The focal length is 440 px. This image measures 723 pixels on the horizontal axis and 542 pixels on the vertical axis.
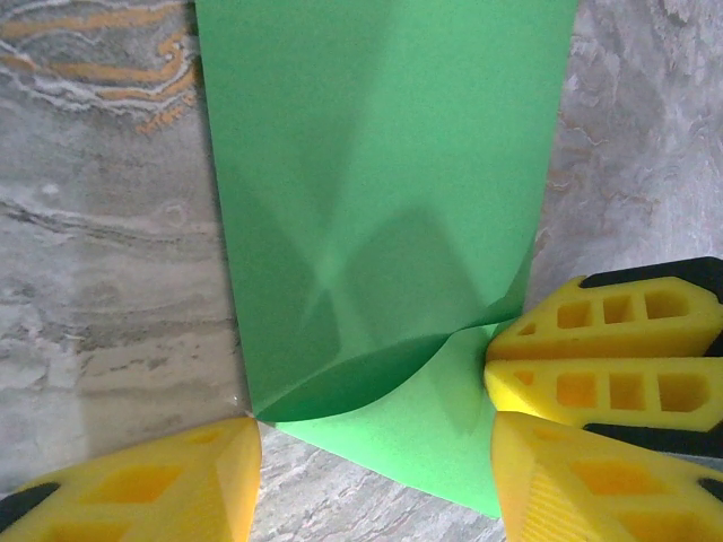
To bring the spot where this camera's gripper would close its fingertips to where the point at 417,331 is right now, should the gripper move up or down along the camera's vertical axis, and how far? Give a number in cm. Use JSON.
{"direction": "up", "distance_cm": 1.9}

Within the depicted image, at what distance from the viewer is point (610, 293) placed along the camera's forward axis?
0.434 ft

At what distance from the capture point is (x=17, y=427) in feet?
0.216

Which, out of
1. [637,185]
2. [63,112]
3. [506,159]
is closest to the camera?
[63,112]

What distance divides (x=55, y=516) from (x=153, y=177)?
4.9 cm

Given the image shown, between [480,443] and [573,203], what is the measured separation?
9.0 cm

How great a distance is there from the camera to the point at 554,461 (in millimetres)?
68

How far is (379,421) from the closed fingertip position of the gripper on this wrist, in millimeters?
20

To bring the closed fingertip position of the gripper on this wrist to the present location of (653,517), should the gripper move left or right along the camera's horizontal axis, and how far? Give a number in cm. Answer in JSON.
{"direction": "right", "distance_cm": 3.6}

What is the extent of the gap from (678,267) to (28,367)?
156mm

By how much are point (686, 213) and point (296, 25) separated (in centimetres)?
25.5

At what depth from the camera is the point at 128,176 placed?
2.65 inches

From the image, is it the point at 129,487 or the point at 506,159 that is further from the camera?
the point at 506,159

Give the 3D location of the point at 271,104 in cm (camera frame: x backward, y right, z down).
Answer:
(-7.9, -1.7, -3.0)

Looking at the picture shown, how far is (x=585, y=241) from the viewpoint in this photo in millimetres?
173

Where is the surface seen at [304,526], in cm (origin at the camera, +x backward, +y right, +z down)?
(-11.1, -1.6, 6.4)

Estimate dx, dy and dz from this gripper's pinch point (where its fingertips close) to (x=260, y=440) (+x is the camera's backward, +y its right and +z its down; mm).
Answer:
(-1, -24, 1)

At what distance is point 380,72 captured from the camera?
9.1cm

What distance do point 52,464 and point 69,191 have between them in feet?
0.143

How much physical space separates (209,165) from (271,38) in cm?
2.4

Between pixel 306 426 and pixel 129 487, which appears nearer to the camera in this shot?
pixel 129 487

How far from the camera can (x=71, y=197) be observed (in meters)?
0.063

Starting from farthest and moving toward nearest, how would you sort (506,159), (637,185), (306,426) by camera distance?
(637,185) > (506,159) > (306,426)

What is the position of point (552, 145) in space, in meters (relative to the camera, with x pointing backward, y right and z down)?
(-0.141, 0.060, -0.041)

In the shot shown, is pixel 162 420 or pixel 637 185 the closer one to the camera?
pixel 162 420

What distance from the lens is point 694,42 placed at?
0.195 m

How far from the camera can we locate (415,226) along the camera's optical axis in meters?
0.109
